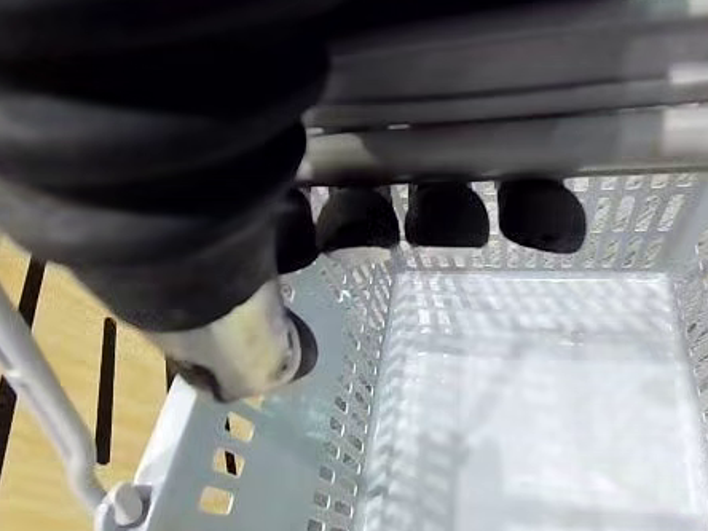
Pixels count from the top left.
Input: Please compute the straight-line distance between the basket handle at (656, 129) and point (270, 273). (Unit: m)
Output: 0.065 metres
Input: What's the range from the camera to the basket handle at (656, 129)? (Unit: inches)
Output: 2.9 inches
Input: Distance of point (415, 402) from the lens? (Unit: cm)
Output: 35.0 centimetres
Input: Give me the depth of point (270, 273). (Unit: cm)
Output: 8.0 centimetres
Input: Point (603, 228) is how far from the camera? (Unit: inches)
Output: 13.0 inches
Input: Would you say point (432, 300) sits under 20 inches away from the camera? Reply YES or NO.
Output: YES
